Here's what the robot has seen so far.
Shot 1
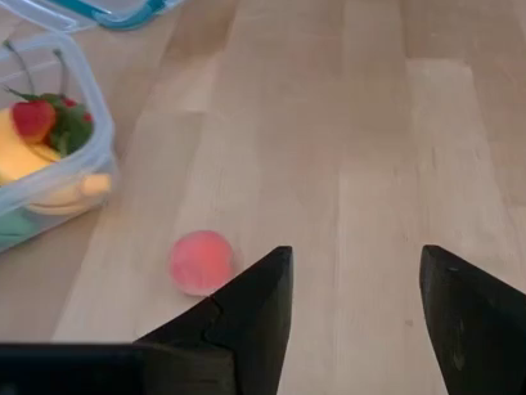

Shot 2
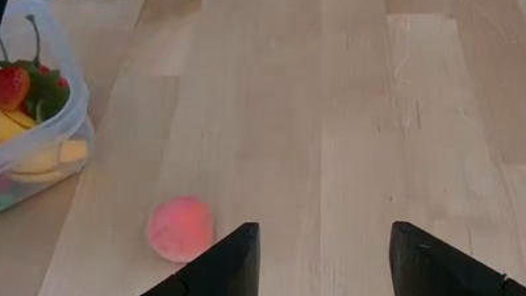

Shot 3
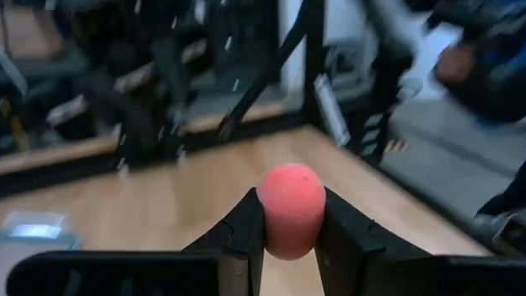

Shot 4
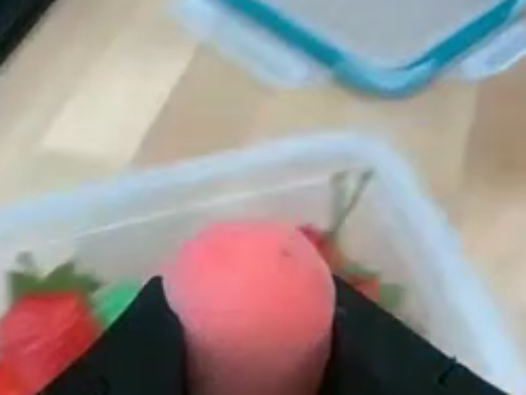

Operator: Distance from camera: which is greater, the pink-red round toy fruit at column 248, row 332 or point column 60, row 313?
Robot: point column 60, row 313
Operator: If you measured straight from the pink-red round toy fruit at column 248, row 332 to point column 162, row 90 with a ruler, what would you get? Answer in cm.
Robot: approximately 27 cm
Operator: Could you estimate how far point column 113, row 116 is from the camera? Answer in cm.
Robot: approximately 33 cm
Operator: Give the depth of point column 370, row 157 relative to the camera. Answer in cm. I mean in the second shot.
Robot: approximately 24 cm
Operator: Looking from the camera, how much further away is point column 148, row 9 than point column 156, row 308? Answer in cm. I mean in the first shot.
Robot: approximately 14 cm
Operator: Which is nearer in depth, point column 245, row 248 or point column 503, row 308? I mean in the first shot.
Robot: point column 503, row 308
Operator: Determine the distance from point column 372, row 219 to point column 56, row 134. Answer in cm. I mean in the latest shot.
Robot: approximately 16 cm
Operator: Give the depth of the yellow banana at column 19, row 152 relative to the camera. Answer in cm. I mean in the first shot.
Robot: approximately 25 cm
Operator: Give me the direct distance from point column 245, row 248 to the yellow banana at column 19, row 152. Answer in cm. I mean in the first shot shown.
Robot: approximately 14 cm
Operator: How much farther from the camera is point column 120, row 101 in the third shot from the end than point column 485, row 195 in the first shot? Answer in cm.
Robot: 6 cm
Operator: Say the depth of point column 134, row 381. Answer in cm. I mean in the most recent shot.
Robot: approximately 7 cm
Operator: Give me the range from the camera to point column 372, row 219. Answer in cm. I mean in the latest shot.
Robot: approximately 24 cm
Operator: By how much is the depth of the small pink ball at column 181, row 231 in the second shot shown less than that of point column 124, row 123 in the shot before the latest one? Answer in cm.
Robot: 7 cm
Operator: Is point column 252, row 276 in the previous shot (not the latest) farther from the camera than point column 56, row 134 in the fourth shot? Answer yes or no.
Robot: no
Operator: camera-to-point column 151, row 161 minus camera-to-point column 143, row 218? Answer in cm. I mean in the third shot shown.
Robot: approximately 13 cm
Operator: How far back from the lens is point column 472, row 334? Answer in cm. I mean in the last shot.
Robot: approximately 20 cm
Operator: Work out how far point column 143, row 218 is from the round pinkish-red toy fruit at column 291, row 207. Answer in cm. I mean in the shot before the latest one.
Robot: approximately 38 cm
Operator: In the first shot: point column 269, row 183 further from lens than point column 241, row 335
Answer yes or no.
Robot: yes
